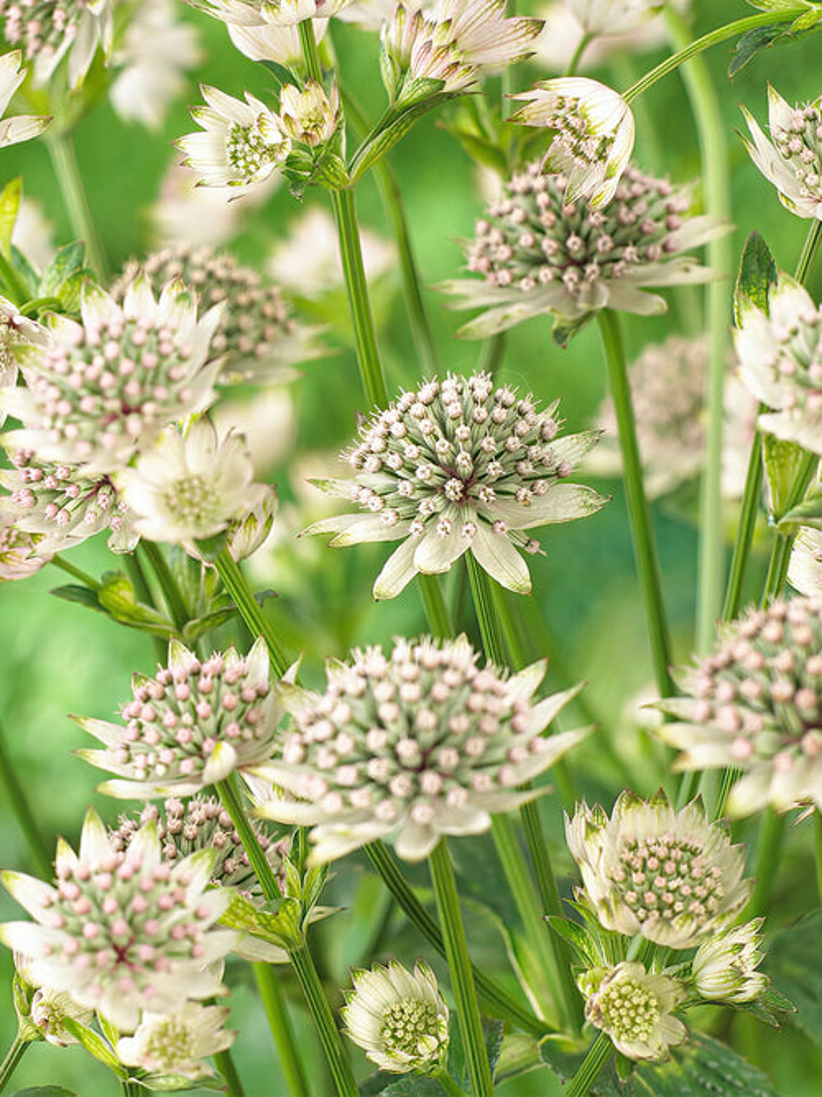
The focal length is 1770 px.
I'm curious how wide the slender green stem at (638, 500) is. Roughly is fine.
2 mm
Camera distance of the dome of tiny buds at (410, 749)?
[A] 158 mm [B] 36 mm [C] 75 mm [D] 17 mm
[A] 158 mm
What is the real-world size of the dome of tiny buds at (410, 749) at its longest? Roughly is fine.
29 mm
